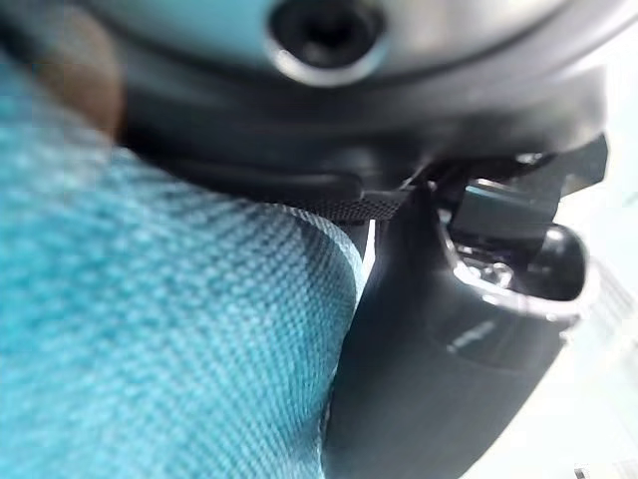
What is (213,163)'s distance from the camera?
0.065 meters

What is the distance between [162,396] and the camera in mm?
67

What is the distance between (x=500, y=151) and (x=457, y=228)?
0.061 ft

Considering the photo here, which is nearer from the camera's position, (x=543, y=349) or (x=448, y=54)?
(x=448, y=54)

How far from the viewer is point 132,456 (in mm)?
65

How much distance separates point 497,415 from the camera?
2.95 inches

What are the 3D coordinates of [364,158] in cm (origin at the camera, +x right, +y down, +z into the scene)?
(0.6, -2.0, 6.3)

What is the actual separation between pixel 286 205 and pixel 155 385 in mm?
57

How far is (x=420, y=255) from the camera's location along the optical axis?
7.1 centimetres

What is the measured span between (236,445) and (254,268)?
5.1 centimetres

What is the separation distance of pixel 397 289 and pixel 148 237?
0.058 meters

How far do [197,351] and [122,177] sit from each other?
42 millimetres

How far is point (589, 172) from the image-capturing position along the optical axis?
0.076 metres

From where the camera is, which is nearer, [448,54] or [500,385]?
[448,54]

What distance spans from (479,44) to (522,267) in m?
0.051

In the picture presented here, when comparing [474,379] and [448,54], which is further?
[474,379]

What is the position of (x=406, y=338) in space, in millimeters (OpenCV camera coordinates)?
(18, 22, 74)

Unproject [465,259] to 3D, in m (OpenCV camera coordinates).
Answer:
(0.031, 0.002, 0.072)

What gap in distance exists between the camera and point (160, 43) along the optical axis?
4.4 cm

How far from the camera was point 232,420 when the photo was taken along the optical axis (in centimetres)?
8.4

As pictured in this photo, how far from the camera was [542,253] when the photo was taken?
0.074 metres
